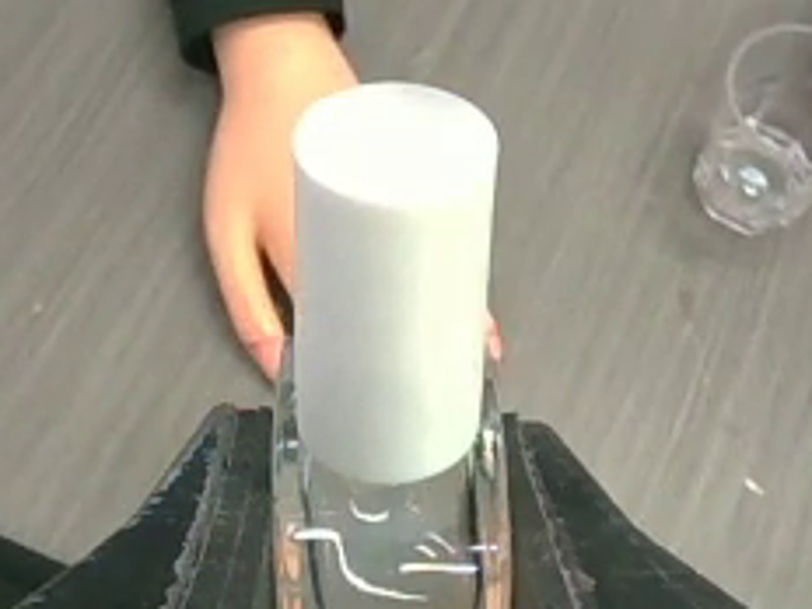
Q1. Between the white cap seen at column 390, row 159 and the bottle, which one has the shorter length in reality?
A1. the white cap

Q2. Down or up in the picture: which way must the white cap seen at column 390, row 159 go to end up at the bottle?
A2. down

